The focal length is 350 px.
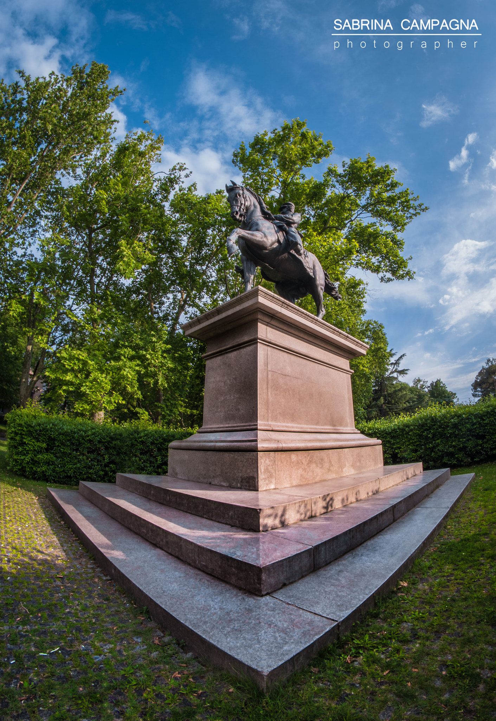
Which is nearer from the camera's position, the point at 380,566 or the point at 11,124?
the point at 380,566

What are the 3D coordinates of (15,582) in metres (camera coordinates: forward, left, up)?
(3.42, 2.28, -2.17)

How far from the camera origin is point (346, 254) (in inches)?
715

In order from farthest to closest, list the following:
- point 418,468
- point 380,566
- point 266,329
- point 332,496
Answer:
point 418,468 > point 266,329 > point 332,496 > point 380,566

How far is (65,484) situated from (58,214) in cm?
1922

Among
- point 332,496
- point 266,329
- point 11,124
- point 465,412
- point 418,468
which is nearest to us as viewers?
point 332,496

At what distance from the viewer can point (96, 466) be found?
11594mm

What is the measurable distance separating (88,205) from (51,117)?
4670 millimetres

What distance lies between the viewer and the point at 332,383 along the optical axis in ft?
24.1

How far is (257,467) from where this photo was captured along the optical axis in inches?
178

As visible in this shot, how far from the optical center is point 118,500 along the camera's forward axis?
548 centimetres

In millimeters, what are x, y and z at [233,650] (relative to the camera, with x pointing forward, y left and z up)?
(2049, 87, -1698)

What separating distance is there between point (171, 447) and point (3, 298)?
17918 millimetres

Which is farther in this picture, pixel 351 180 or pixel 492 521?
pixel 351 180

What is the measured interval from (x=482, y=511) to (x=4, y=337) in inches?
1377

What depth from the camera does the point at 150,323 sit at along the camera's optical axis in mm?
20922

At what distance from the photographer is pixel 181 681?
2.04 metres

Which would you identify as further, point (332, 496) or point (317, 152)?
point (317, 152)

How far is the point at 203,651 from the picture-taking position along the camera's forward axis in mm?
2205

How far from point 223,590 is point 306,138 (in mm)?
22615

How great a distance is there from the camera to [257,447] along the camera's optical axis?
4594mm

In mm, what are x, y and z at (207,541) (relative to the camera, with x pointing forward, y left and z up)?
(3205, 374, -1656)

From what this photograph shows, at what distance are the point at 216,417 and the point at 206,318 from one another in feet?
5.76
